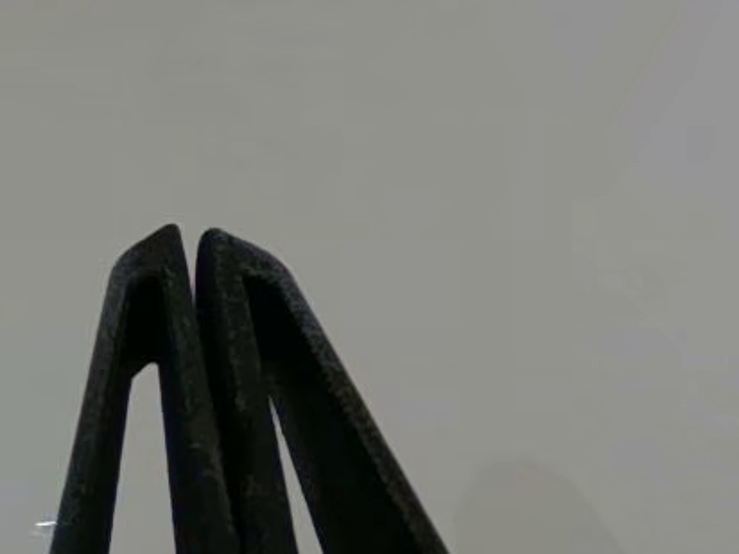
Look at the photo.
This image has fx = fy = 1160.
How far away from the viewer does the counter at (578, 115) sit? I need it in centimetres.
~29.1 centimetres
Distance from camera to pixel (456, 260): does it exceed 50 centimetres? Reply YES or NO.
NO
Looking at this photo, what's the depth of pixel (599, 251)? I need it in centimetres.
~26.9 centimetres
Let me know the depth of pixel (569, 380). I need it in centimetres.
~25.0 centimetres
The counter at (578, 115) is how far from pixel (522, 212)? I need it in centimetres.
~3.3 centimetres
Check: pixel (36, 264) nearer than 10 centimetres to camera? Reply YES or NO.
NO
